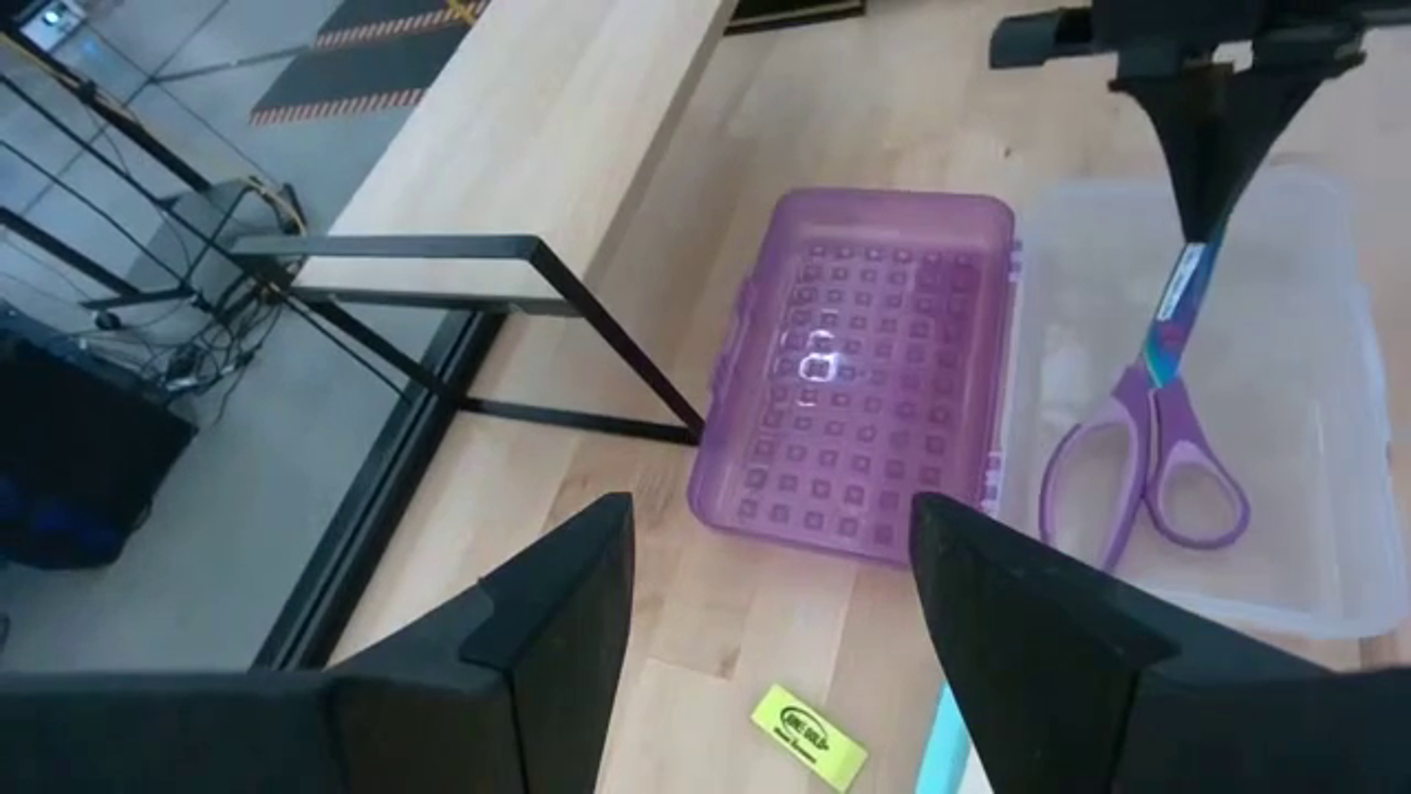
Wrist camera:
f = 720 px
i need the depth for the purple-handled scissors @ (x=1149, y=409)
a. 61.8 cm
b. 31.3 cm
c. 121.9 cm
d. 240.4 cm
b. 31.3 cm
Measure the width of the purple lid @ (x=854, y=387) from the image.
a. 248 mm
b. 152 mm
b. 152 mm
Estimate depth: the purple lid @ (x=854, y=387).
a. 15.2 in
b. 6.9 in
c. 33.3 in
a. 15.2 in
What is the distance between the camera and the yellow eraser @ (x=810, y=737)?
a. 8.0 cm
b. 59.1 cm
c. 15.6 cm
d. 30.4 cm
d. 30.4 cm
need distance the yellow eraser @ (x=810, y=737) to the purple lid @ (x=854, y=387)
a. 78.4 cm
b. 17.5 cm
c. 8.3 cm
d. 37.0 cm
b. 17.5 cm
